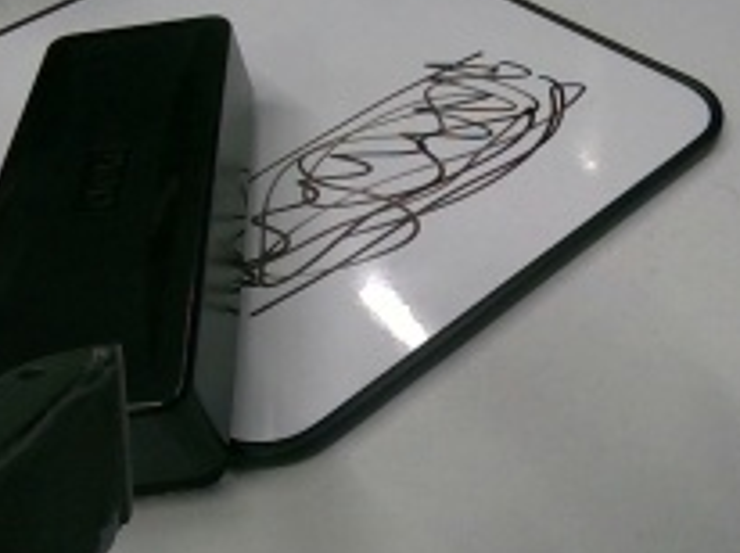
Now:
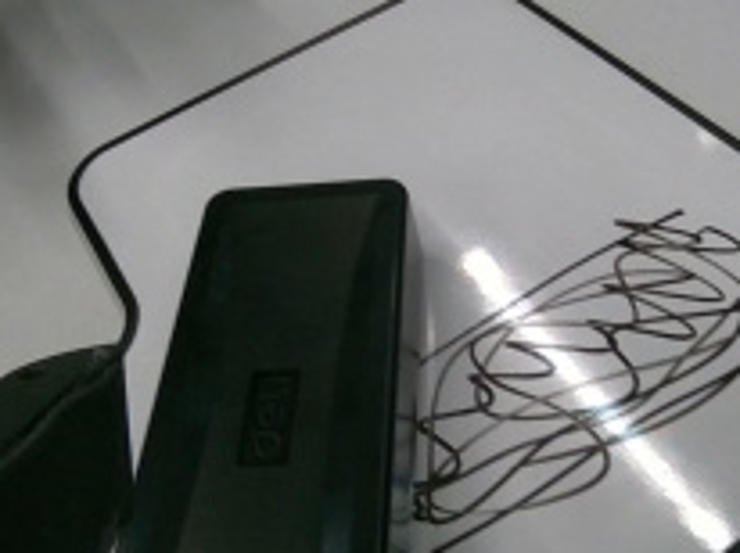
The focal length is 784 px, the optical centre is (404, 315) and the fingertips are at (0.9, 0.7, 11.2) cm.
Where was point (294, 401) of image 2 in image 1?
[125, 168]
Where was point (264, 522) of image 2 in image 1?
[93, 247]
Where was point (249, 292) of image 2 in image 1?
[84, 100]
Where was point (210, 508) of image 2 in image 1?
[45, 242]
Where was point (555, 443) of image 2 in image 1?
[372, 219]
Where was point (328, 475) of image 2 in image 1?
[152, 211]
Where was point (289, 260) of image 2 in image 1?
[121, 75]
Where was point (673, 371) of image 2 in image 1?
[473, 160]
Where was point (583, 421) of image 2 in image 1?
[397, 202]
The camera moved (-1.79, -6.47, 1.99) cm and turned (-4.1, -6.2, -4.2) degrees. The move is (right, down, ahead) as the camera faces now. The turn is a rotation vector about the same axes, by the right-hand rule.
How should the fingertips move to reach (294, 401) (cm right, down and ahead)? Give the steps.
Same point in image 1: (125, 168)
Lens distortion: small
With the camera's turn undone = (125, 168) rotated by (4.1, 6.2, 4.2) degrees = (227, 98)
Disparity in y = 98 - 401 = -303 px
Pixels from centre = 98 - 315 = -217 px
Depth = (focal length * move down - pixels from centre * move ahead) / disparity = (784 * (-6.47) - (-217) * 1.99) / (-303) = (-5072.48 - (-431.83)) / (-303) = -4640.65 / (-303) = 15.3 cm
Right of the camera = (x - centre x) * depth / focal length = (294 - 404) * 15.3 / 784 = -2.1 cm
Down from the camera = (y - centre y) * depth / focal length = (401 - 315) * 15.3 / 784 = 1.7 cm
From the fingertips = (right, down, depth) - fingertips = (-2.1, 1.7, 15.3) - (0.9, 0.7, 11.2) = (-3.0, 1.0, 4.1) cm
Between the fingers? no
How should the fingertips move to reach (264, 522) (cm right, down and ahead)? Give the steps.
Same point in image 1: (93, 247)
Lens distortion: small
With the camera's turn undone = (93, 247) rotated by (4.1, 6.2, 4.2) degrees = (193, 174)
Disparity in y = 174 - 522 = -348 px
Pixels from centre = 174 - 315 = -141 px
Depth = (focal length * move down - pixels from centre * move ahead) / disparity = (784 * (-6.47) - (-141) * 1.99) / (-348) = (-5072.48 - (-280.59)) / (-348) = -4791.89 / (-348) = 13.8 cm
Right of the camera = (x - centre x) * depth / focal length = (264 - 404) * 13.8 / 784 = -2.5 cm
Down from the camera = (y - centre y) * depth / focal length = (522 - 315) * 13.8 / 784 = 3.6 cm
From the fingertips = (right, down, depth) - fingertips = (-2.5, 3.6, 13.8) - (0.9, 0.7, 11.2) = (-3.4, 2.9, 2.6) cm
Between the fingers? no
